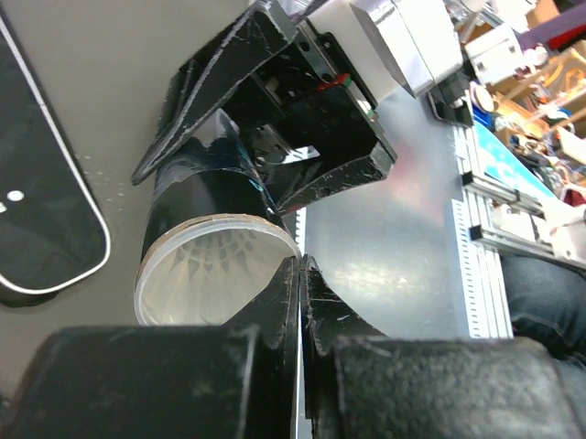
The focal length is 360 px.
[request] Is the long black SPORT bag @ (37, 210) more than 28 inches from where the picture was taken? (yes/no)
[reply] No.
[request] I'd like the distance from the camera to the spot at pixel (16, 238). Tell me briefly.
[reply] The spot at pixel (16, 238) sits about 12.7 inches away.
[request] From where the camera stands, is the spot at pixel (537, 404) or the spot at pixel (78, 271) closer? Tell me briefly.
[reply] The spot at pixel (537, 404) is closest.
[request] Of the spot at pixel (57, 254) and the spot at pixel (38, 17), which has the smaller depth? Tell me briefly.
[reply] Closer: the spot at pixel (57, 254)
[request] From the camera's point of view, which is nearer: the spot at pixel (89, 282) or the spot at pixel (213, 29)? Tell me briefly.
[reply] The spot at pixel (89, 282) is closest.
